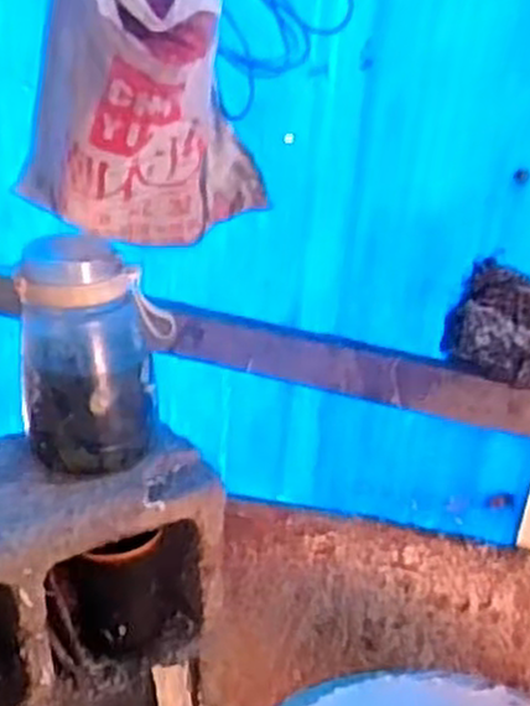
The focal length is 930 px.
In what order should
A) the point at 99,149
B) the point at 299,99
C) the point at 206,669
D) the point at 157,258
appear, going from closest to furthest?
the point at 99,149
the point at 299,99
the point at 157,258
the point at 206,669

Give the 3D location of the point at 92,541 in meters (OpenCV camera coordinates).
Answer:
(-0.144, 0.157, 0.755)

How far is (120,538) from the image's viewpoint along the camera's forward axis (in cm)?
76.7

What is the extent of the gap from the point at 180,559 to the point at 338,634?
0.906 feet

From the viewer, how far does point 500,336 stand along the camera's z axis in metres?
0.784

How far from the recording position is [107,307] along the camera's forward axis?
77.4cm

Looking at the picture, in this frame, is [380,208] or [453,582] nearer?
[380,208]

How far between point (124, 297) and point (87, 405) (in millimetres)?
96

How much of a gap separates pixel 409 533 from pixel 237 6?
1.742 ft

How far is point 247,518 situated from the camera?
3.354 ft

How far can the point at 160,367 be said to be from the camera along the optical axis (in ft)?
3.282

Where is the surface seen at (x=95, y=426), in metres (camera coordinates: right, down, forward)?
(-0.142, 0.063, 0.772)

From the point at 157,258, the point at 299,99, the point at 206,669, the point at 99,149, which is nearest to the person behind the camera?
the point at 99,149

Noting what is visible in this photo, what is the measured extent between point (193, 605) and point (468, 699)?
10.43 inches

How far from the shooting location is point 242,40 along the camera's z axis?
0.770 meters

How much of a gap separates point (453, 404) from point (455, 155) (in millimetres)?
216

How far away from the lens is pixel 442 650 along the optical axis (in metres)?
1.015

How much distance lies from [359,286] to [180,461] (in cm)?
23.5

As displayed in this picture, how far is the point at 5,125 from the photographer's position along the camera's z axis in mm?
922

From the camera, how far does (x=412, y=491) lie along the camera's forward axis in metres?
0.956

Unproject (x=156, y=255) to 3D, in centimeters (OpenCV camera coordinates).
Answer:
(-10.6, -9.3, 91.3)

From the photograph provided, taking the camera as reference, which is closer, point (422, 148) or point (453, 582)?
point (422, 148)

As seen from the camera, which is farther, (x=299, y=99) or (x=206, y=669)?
(x=206, y=669)
